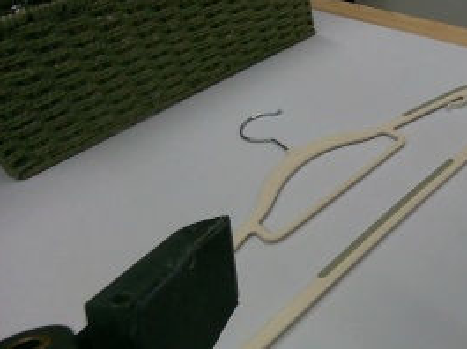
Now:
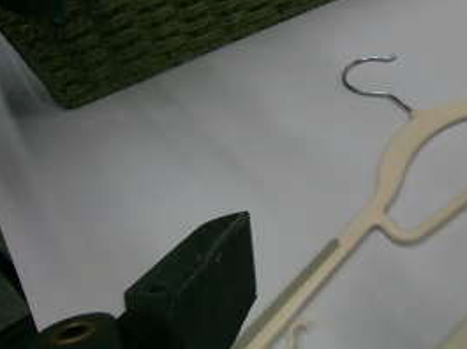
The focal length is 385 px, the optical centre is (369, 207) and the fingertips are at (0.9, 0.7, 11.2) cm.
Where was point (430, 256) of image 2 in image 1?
[291, 247]
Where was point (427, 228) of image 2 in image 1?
[290, 228]
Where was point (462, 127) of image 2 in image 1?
[325, 156]
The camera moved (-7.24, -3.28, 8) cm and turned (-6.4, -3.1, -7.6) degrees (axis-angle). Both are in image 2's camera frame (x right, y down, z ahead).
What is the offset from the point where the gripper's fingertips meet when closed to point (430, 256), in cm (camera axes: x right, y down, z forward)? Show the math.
Match in image 1: (291, 247)
Lens distortion: small
Corrected for the turn = (291, 247) rotated by (6.4, 3.1, 7.6) degrees = (311, 195)
Shift in x = 311 − 430 = -119 px
Pixels from centre = 311 − 369 = -58 px
Depth = (focal length × move right − pixels from centre × move ahead) / shift = (385 × (-7.24) − (-58) × 8) / (-119) = (-2787.4 − (-464)) / (-119) = -2323.4 / (-119) = 19.5 cm
Right of the camera = (x − centre x) × depth / focal length = (430 − 369) × 19.5 / 385 = 3.1 cm
Down from the camera = (y − centre y) × depth / focal length = (256 − 207) × 19.5 / 385 = 2.5 cm
Offset = (right, down, depth) − fingertips = (3.1, 2.5, 19.5) − (0.9, 0.7, 11.2) = (2.2, 1.8, 8.3) cm
Between the fingers? no
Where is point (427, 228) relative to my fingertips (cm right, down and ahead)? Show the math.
Match in image 1: (290, 228)
Lens distortion: small
Corrected for the turn = (290, 228) rotated by (6.4, 3.1, 7.6) degrees = (312, 176)
Shift in x = 312 − 427 = -115 px
Pixels from centre = 312 − 369 = -57 px
Depth = (focal length × move right − pixels from centre × move ahead) / shift = (385 × (-7.24) − (-57) × 8) / (-115) = (-2787.4 − (-456)) / (-115) = -2331.4 / (-115) = 20.3 cm
Right of the camera = (x − centre x) × depth / focal length = (427 − 369) × 20.3 / 385 = 3.1 cm
Down from the camera = (y − centre y) × depth / focal length = (228 − 207) × 20.3 / 385 = 1.1 cm
Offset = (right, down, depth) − fingertips = (3.1, 1.1, 20.3) − (0.9, 0.7, 11.2) = (2.2, 0.4, 9.1) cm
Between the fingers? no
